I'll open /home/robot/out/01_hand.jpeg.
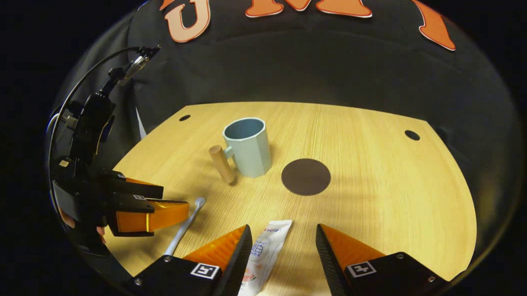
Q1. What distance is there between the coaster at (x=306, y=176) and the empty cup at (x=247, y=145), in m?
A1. Around 0.130 meters.

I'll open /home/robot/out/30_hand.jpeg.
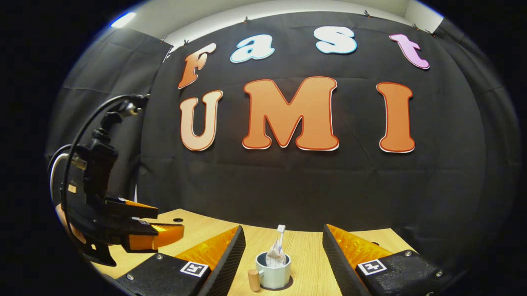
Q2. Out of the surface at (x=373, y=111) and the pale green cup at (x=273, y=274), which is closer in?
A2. The nearer one is the pale green cup at (x=273, y=274).

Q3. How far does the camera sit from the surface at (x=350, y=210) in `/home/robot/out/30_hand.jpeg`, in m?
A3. Roughly 0.500 meters.

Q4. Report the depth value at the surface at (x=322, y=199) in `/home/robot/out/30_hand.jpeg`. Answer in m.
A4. Approximately 0.539 meters.

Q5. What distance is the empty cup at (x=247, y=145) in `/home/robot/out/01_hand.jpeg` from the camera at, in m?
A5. I'd say 0.265 meters.

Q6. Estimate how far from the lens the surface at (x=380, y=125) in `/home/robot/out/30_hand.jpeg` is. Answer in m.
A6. It's about 0.445 meters away.

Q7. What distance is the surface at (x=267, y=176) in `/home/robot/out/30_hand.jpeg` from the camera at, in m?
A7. Roughly 0.613 meters from the viewpoint.

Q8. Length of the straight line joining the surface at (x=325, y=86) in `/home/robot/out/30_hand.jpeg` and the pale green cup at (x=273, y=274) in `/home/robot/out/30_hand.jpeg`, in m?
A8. I'd say 0.664 meters.

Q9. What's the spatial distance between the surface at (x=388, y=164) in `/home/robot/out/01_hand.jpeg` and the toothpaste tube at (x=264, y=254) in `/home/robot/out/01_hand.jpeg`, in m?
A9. It comes to 0.319 meters.

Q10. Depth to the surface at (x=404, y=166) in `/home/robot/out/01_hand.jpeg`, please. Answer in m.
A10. The camera is 0.257 meters from the surface at (x=404, y=166) in `/home/robot/out/01_hand.jpeg`.

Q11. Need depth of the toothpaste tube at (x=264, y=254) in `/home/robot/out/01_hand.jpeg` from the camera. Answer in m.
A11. Roughly 0.171 meters.

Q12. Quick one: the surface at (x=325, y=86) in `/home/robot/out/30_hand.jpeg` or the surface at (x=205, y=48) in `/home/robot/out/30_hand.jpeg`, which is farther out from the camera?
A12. The surface at (x=205, y=48) in `/home/robot/out/30_hand.jpeg`, by depth.

